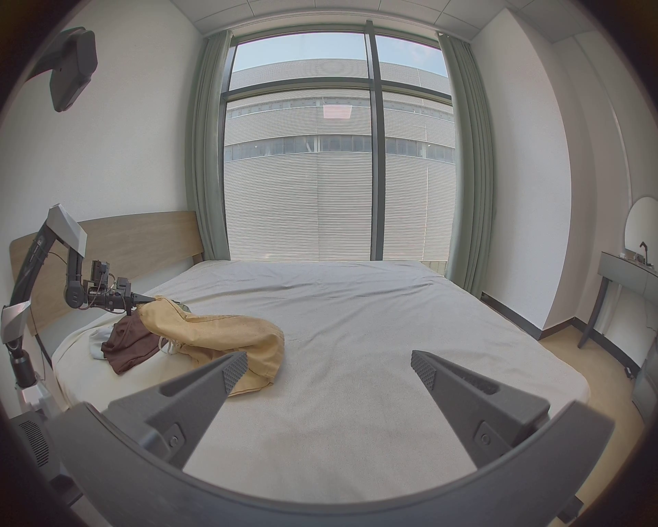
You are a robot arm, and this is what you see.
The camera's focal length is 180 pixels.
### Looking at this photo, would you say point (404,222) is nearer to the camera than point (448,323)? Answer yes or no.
no

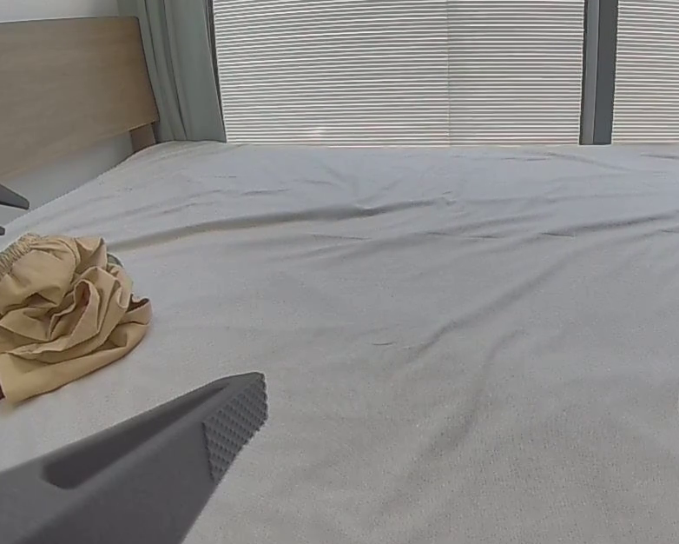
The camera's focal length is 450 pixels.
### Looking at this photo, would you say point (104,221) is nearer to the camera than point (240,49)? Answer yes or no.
yes

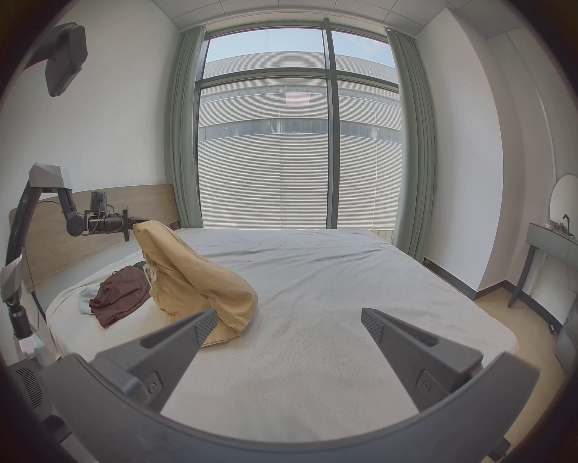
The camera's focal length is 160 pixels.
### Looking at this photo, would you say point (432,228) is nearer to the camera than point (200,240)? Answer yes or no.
no

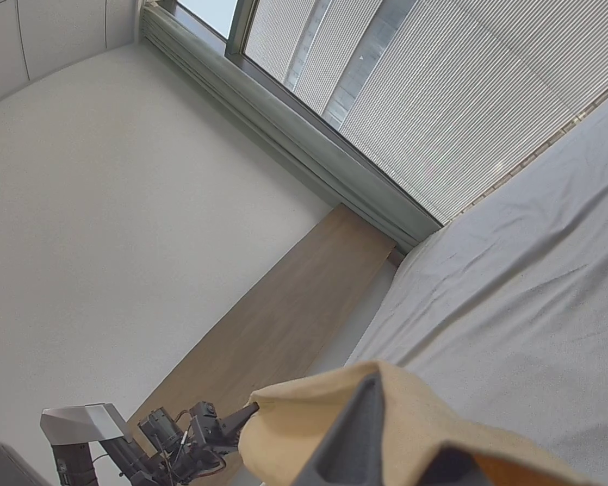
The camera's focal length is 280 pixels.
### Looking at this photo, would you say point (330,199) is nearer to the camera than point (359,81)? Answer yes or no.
no

